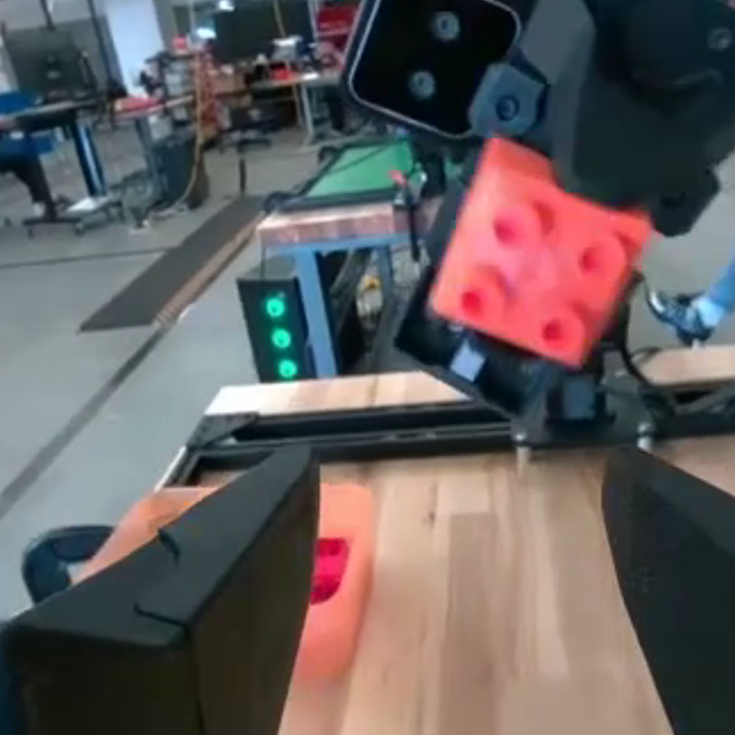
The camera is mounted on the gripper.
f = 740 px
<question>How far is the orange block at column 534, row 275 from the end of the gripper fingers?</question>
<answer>0.051 metres</answer>
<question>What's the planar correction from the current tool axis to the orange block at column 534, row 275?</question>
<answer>right 0.015 metres, up 0.021 metres</answer>
